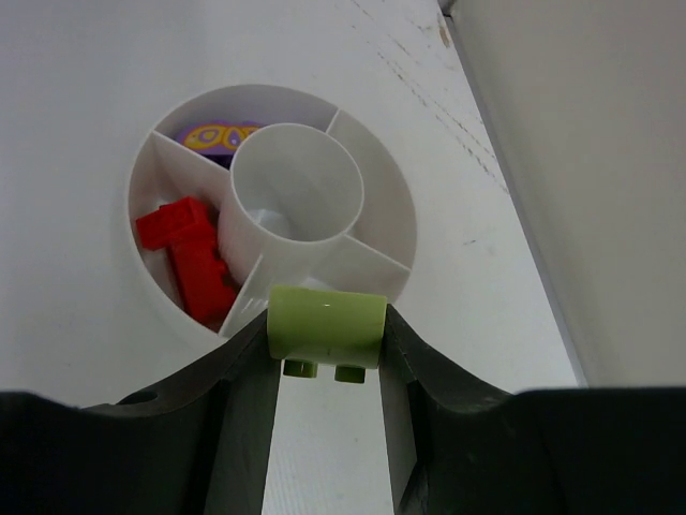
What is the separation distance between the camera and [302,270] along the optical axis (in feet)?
0.702

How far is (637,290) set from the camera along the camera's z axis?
345 mm

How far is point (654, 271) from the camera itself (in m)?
0.331

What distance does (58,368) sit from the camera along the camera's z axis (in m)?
0.234

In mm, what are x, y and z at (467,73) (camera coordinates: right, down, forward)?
(134, -205, 461)

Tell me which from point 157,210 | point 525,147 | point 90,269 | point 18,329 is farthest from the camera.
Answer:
point 525,147

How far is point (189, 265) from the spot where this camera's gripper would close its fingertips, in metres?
0.100

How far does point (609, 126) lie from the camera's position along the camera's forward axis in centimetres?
35.0

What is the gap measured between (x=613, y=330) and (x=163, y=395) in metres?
0.399

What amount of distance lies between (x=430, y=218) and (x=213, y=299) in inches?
8.34

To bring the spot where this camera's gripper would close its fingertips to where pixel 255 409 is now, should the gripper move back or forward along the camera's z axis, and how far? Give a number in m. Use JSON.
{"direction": "back", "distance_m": 0.049}

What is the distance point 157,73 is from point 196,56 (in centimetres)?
3.6

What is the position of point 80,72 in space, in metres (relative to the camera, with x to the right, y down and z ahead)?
(-0.186, -0.133, 0.295)

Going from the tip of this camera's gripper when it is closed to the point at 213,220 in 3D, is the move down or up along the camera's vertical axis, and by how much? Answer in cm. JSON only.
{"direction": "up", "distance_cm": 4.1}

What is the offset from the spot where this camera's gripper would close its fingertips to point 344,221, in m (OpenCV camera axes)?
(0.005, -0.038, 0.056)

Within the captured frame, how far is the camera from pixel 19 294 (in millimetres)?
239

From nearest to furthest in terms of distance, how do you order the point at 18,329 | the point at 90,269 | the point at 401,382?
the point at 401,382, the point at 18,329, the point at 90,269

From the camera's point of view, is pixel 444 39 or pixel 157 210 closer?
pixel 157 210

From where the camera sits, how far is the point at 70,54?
297mm

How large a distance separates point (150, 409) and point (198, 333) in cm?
12.6

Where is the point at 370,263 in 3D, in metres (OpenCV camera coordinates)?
(0.013, 0.002, 0.226)

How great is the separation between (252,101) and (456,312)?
0.220 m

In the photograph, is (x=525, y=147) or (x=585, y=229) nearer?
(x=585, y=229)

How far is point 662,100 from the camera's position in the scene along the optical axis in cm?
31.2

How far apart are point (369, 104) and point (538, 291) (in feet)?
0.749

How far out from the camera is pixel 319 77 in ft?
1.220

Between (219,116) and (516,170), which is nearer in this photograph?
(219,116)
